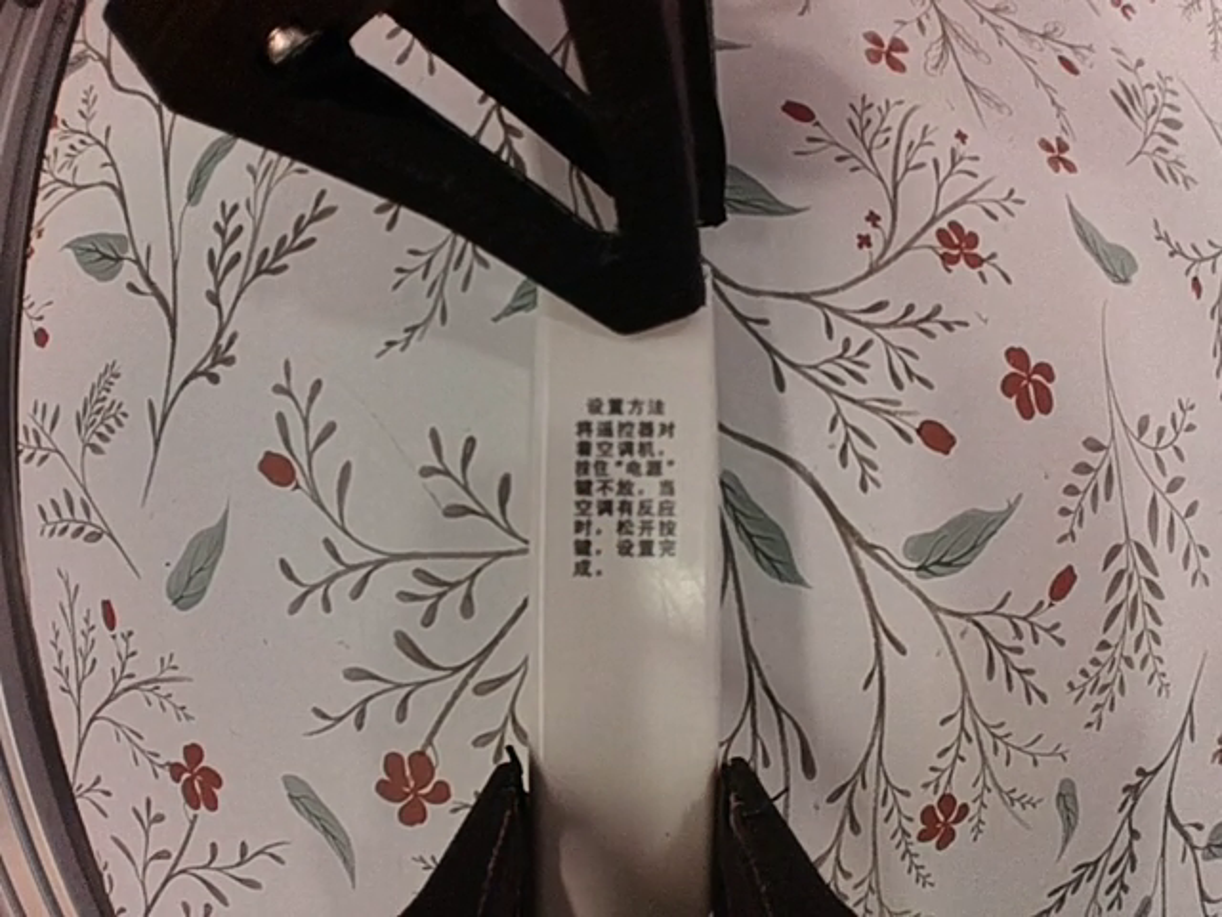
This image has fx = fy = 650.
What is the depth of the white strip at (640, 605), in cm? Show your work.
Actual span ≈ 2.6 cm
Endpoints: (536, 605), (714, 606)
Apparent span = √((714 - 536)² + (606 - 605)²) = 178 px
Depth = focal length × actual span / apparent span = 650 × 2.6 / 178 = 9.5 cm
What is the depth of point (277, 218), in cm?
14.1
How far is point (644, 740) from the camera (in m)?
0.09
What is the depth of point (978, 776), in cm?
12.3
